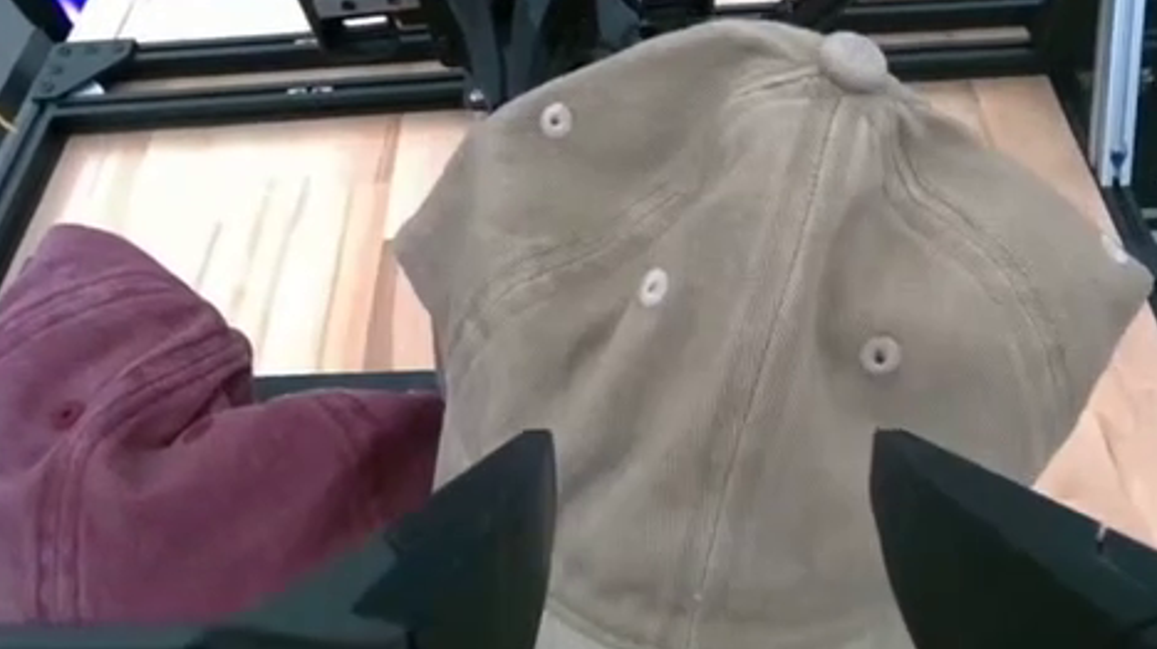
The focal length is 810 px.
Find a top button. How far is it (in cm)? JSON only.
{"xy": [853, 63], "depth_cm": 16.7}
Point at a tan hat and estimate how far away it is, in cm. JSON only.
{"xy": [744, 271], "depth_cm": 16.8}
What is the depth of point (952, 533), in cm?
8.4
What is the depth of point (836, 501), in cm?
17.3
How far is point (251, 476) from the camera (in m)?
0.216
